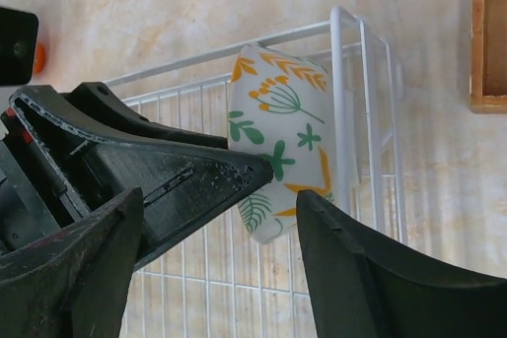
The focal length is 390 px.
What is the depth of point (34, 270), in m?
0.071
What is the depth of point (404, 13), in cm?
28.7
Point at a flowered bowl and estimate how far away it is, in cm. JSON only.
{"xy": [281, 118], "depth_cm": 18.0}
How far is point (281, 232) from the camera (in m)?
0.190
